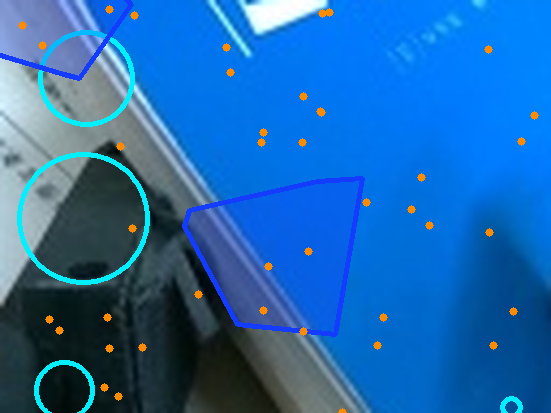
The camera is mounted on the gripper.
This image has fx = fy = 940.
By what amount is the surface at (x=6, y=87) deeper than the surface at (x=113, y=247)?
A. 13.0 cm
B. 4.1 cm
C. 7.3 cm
B
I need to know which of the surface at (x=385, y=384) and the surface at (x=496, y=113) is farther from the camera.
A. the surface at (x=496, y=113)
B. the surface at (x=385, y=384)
A
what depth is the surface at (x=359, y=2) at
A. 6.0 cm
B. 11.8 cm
B
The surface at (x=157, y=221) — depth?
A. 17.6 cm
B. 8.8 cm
B
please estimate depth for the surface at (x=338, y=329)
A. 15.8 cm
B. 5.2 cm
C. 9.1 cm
C
